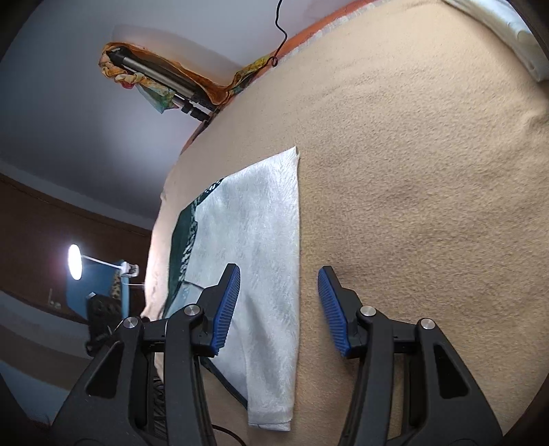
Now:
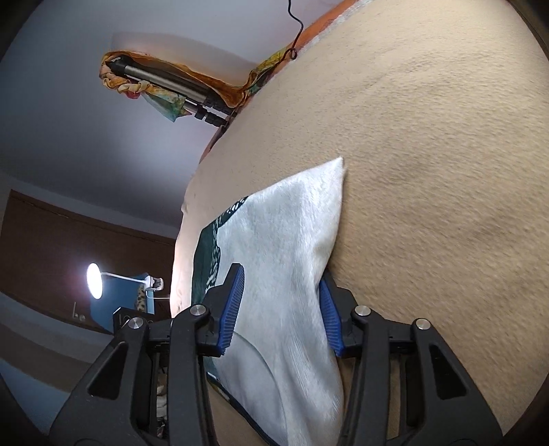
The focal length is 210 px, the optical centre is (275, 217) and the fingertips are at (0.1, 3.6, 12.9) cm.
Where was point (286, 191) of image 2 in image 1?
[253, 173]
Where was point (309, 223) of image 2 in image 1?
[275, 196]
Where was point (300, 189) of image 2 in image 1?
[264, 171]
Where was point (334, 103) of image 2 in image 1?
[298, 108]
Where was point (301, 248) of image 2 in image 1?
[268, 216]
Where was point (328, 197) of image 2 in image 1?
[285, 176]
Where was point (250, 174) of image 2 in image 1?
[226, 162]
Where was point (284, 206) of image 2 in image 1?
[251, 185]
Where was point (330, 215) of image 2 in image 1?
[288, 189]
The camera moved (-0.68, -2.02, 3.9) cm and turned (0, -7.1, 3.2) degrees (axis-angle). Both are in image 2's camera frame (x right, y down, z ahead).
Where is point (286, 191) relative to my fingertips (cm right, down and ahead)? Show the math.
In image 1: (253, 173)
Lens distortion: small
With the camera's turn undone = (253, 173) rotated by (0, 7.1, -3.2) degrees = (277, 174)
Shift in y = 174 - 191 = -17 px
Pixels from centre = 174 - 217 = -43 px
Depth = (focal length * move down - pixels from centre * move ahead) / shift = (210 * (-2.02) - (-43) * 3.9) / (-17) = (-424.2 - (-167.7)) / (-17) = -256.5 / (-17) = 15.1 cm
Right of the camera = (x - centre x) * depth / focal length = (286 - 275) * 15.1 / 210 = 0.8 cm
Down from the camera = (y - centre y) * depth / focal length = (191 - 217) * 15.1 / 210 = -1.9 cm
Offset = (right, down, depth) - fingertips = (0.8, -1.9, 15.1) - (0.1, 3.6, 12.9) = (0.7, -5.5, 2.2) cm
If I closed now, would that point be between the fingertips? no
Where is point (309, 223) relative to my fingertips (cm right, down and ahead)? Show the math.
In image 1: (275, 196)
Lens distortion: small
With the camera's turn undone = (275, 196) rotated by (0, 7.1, -3.2) degrees = (300, 195)
Shift in y = 195 - 223 = -28 px
Pixels from centre = 195 - 217 = -22 px
Depth = (focal length * move down - pixels from centre * move ahead) / shift = (210 * (-2.02) - (-22) * 3.9) / (-28) = (-424.2 - (-85.8)) / (-28) = -338.4 / (-28) = 12.1 cm
Right of the camera = (x - centre x) * depth / focal length = (309 - 275) * 12.1 / 210 = 2.0 cm
Down from the camera = (y - centre y) * depth / focal length = (223 - 217) * 12.1 / 210 = 0.3 cm
Offset = (right, down, depth) - fingertips = (2.0, 0.3, 12.1) - (0.1, 3.6, 12.9) = (1.9, -3.3, -0.8) cm
If I closed now, would that point be between the fingertips? no
